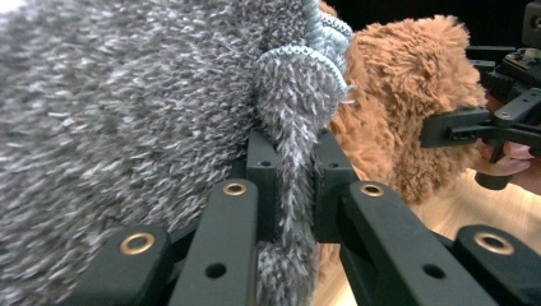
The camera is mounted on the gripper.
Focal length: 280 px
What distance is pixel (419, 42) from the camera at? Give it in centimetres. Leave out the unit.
18.0
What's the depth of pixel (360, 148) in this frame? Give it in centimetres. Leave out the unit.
16.4
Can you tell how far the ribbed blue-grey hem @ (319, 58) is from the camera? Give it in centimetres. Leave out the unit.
10.8
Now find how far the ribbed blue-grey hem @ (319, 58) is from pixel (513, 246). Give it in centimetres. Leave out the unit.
8.2
